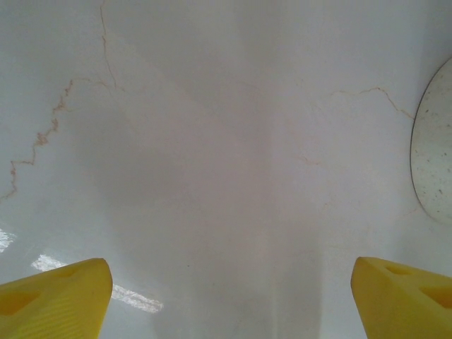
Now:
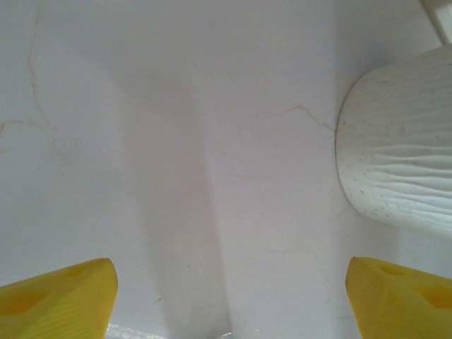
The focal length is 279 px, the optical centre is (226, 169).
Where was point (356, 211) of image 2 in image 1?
[424, 212]
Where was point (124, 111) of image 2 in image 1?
[194, 77]
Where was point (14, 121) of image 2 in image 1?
[83, 78]
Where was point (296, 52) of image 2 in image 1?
[382, 24]
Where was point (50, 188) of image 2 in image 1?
[113, 155]
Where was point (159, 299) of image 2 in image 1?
[211, 283]
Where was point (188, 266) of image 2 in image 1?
[243, 252]
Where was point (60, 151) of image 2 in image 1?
[126, 115]
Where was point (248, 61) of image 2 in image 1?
[329, 31]
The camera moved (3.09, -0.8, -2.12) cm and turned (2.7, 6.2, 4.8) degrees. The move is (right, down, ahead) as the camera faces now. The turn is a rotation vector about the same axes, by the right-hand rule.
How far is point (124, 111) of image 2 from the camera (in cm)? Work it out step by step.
Match in image 1: (194, 77)
Lens distortion: small
Corrected for the turn = (194, 77) rotated by (-2.7, -6.2, -4.8) degrees = (156, 94)
Disparity in x = 156 - 124 = 32 px
Pixels from centre = 156 - 226 = -70 px
Depth = (focal length * move right - pixels from centre * move ahead) / disparity = (279 * 3.09 - (-70) * (-2.12)) / 32 = (862.11 - 148.4) / 32 = 713.71 / 32 = 22.3 cm
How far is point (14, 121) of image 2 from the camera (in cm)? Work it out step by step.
Match in image 1: (83, 78)
Lens distortion: small
Corrected for the turn = (83, 78) rotated by (-2.7, -6.2, -4.8) degrees = (38, 101)
Disparity in x = 38 - 14 = 24 px
Pixels from centre = 38 - 226 = -188 px
Depth = (focal length * move right - pixels from centre * move ahead) / disparity = (279 * 3.09 - (-188) * (-2.12)) / 24 = (862.11 - 398.56) / 24 = 463.55 / 24 = 19.3 cm
